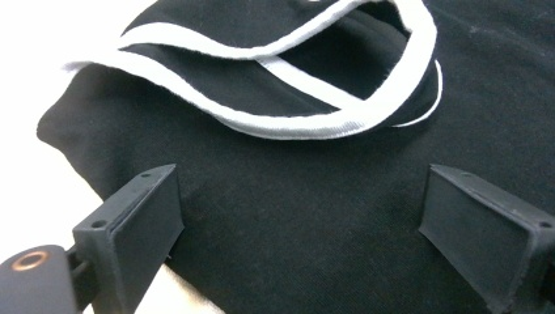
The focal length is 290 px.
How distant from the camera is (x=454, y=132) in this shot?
0.113m

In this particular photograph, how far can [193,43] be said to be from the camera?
0.443ft

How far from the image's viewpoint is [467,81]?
13.0 cm

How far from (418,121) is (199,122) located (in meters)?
0.094

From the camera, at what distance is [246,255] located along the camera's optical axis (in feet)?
0.314

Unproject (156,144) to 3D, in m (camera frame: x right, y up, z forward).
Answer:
(-0.052, 0.006, 0.123)

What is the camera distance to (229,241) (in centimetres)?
9.8

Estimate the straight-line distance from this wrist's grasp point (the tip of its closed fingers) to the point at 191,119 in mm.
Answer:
56

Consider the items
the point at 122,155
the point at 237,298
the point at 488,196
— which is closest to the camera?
the point at 488,196

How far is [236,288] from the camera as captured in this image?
0.095 meters

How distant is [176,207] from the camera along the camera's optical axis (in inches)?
3.45

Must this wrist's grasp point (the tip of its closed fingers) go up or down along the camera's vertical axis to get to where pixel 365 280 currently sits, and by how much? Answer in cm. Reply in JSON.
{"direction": "down", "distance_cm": 3.2}

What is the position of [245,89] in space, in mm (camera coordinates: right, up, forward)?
(-15, 31, 130)

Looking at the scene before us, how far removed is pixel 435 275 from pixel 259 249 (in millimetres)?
57

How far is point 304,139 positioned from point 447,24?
4.26 inches

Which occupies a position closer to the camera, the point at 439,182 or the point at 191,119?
the point at 439,182

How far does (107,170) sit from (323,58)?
0.110m

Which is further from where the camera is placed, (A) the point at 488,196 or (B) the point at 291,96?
(B) the point at 291,96

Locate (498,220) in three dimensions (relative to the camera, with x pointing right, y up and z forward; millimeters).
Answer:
(51, -14, 65)

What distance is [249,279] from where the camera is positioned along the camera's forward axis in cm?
9.4

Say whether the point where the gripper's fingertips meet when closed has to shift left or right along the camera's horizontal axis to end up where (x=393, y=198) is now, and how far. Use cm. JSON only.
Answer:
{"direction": "right", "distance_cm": 3.1}

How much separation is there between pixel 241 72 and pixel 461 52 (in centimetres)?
11.0

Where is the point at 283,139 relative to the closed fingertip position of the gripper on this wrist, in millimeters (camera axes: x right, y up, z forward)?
(-7, 15, 4)

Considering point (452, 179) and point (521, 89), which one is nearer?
point (452, 179)

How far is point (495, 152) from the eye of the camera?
0.105 meters

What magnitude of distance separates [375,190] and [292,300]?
0.154 feet

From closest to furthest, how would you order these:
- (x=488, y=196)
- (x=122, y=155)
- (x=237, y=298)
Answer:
(x=488, y=196) < (x=237, y=298) < (x=122, y=155)
